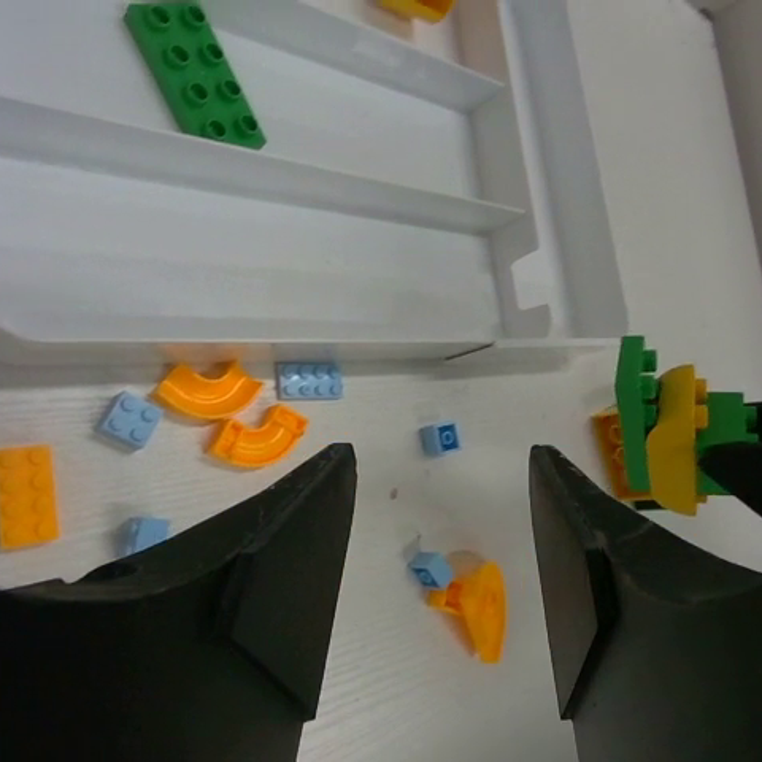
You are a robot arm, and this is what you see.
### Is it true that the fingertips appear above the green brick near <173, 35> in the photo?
No

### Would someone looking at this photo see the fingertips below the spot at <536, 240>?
Yes

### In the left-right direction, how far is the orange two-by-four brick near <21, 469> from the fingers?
14 centimeters left

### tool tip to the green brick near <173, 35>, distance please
Around 23 centimeters

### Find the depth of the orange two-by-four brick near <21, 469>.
Around 20 centimeters

